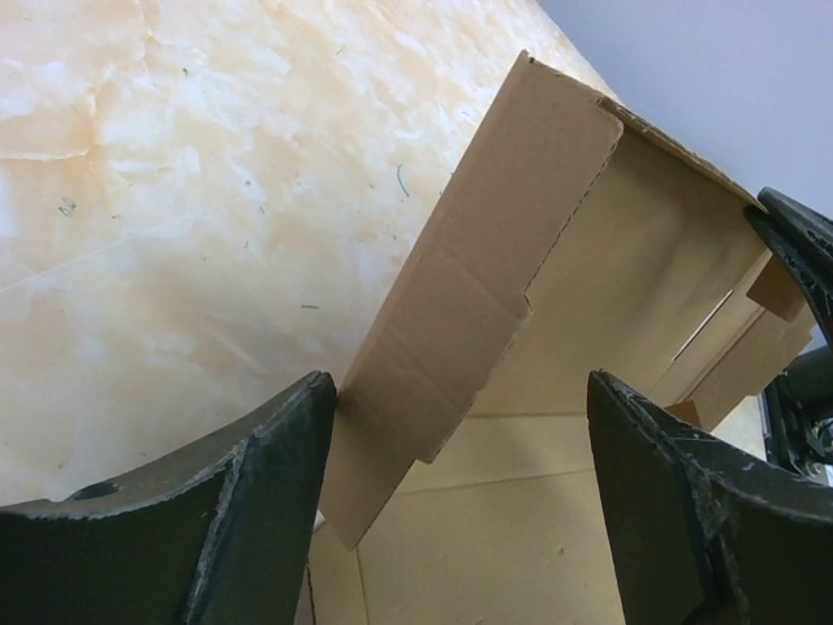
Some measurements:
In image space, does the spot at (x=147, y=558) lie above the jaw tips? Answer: No.
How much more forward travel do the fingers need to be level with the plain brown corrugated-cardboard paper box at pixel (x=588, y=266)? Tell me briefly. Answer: Looks like 70 millimetres.
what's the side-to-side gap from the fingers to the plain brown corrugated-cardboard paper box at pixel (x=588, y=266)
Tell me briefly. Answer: 49 millimetres right, roughly.
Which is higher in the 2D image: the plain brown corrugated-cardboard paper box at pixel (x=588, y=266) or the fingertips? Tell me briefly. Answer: The plain brown corrugated-cardboard paper box at pixel (x=588, y=266) is higher in the 2D image.
